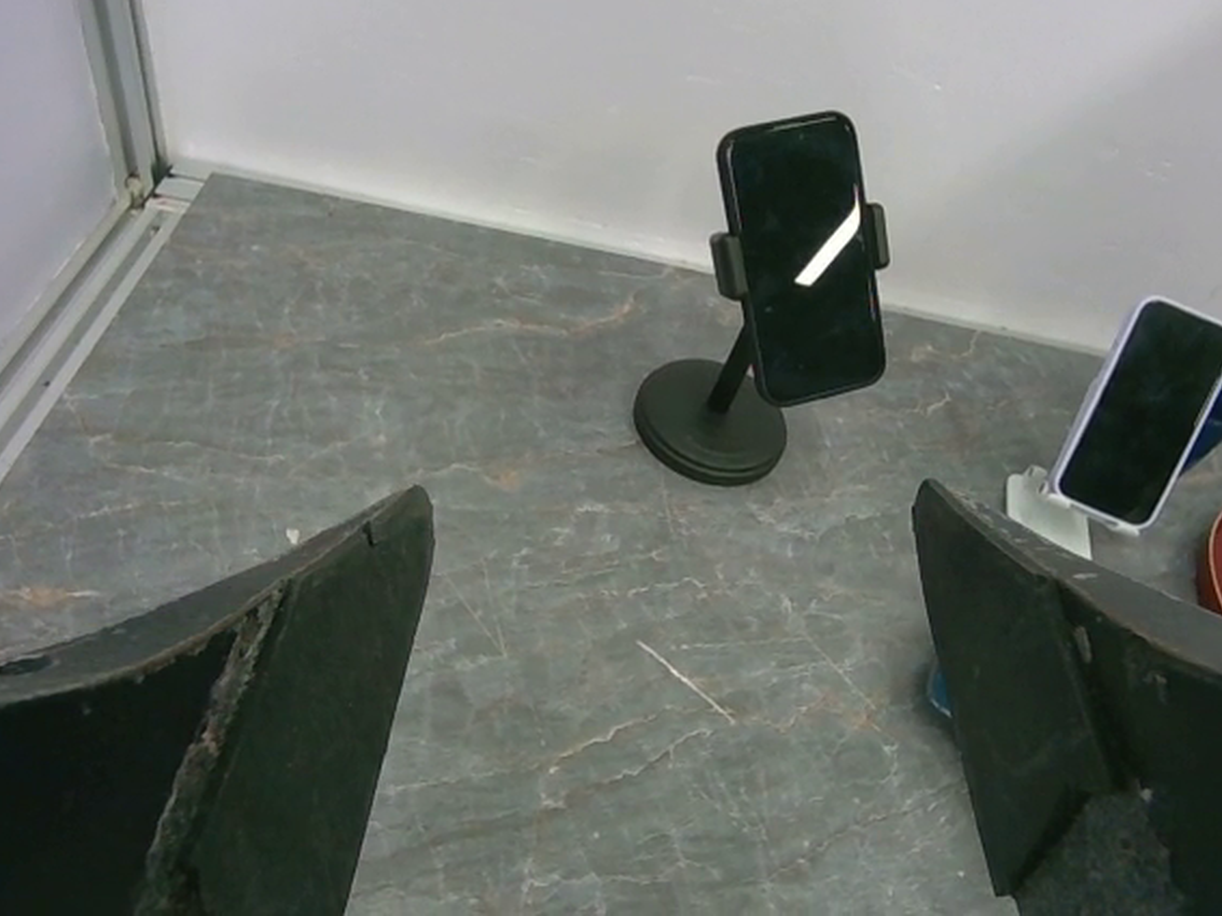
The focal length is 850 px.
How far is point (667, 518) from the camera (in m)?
0.55
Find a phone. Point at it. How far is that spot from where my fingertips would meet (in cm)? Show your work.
Where the fingertips would meet: pixel (672, 507), depth ≈ 14.9 cm
Phone: pixel (792, 171), depth ≈ 43.6 cm
Ahead = object depth - fingertip depth = 43.6 - 14.9 = 28.7 cm
Right of the fingertips ≈ 5.8 cm
Down from the fingertips ≈ -13.8 cm
Straight-line distance = √(ahead² + right² + down²) = √(28.7² + 5.8² + (-13.8)²) = 32.4 cm
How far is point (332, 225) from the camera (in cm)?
65.9
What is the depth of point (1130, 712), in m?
0.08
